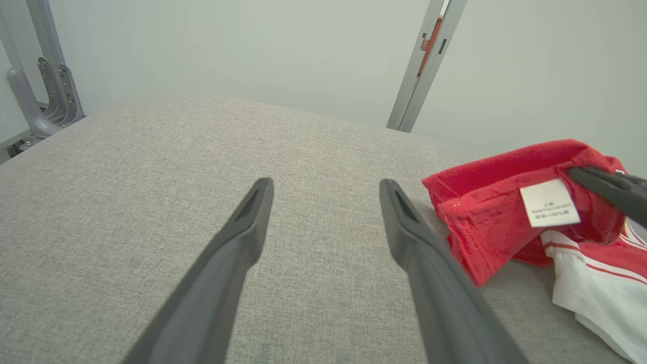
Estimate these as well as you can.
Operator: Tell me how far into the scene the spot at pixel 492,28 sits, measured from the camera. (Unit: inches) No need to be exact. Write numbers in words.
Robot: Twenty-four inches
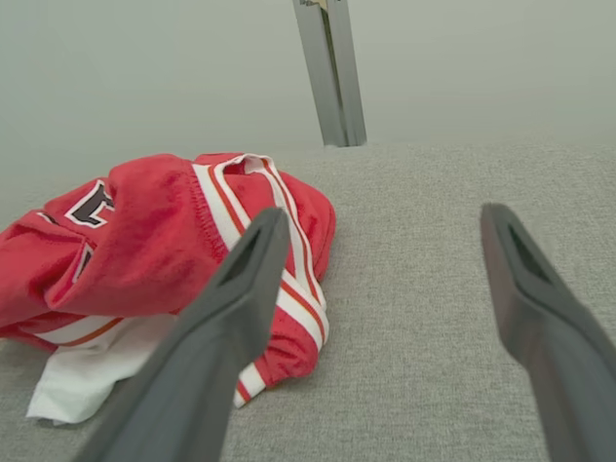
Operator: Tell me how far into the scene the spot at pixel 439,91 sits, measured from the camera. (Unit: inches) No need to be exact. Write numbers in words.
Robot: Twenty-eight inches
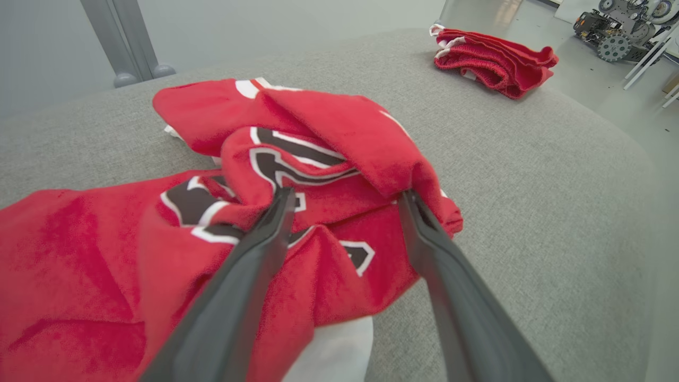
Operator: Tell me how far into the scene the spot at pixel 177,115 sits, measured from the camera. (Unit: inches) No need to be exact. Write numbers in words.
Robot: Six inches
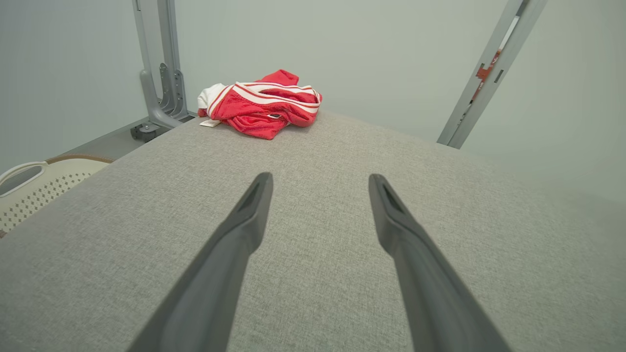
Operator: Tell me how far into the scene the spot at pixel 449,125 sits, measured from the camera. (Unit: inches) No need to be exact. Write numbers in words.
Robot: Twenty-eight inches
